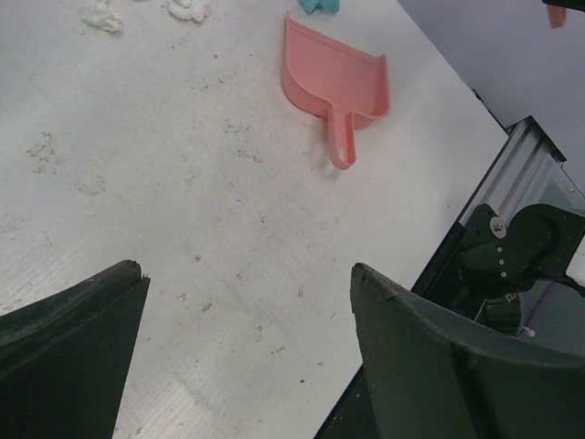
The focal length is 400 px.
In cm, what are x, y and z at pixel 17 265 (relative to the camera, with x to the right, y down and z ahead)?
(-21.4, 3.6, 28.8)

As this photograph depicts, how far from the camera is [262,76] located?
1.455 ft

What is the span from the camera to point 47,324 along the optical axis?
0.080m

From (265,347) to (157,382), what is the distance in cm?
10.1

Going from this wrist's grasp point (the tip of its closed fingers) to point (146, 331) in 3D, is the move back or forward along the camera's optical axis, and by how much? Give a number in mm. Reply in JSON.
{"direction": "forward", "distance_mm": 172}

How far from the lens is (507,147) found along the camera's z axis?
2.034 feet

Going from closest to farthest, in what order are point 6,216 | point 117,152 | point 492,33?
point 6,216
point 117,152
point 492,33

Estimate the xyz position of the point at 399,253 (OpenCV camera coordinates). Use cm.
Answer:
(12.3, 4.0, 46.8)

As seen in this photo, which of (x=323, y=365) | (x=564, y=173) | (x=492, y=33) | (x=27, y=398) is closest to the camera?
(x=27, y=398)

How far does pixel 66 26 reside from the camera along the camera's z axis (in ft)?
1.160

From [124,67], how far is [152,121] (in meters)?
0.060

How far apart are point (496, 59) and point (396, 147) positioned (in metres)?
0.254

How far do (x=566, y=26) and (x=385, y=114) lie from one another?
0.289m

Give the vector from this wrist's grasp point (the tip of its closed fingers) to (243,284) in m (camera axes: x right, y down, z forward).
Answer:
(-0.028, 0.043, 0.222)

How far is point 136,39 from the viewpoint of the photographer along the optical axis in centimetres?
38.3

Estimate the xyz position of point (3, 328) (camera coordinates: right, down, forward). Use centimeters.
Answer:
(-6.0, 2.3, 7.6)

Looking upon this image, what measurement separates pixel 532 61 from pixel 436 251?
0.322 metres

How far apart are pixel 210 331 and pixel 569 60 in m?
0.591

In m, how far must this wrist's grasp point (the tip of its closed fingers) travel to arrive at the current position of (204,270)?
0.219

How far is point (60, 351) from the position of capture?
0.083m

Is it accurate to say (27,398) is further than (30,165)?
No

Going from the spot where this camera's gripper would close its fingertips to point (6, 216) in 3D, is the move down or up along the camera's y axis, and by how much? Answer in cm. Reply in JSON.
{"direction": "up", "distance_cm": 2.1}

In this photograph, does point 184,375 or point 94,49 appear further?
point 94,49

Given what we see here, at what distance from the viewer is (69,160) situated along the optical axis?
0.325m

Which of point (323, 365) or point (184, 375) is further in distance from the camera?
point (323, 365)

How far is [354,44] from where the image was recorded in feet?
1.718

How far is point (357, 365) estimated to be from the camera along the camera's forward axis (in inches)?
15.94
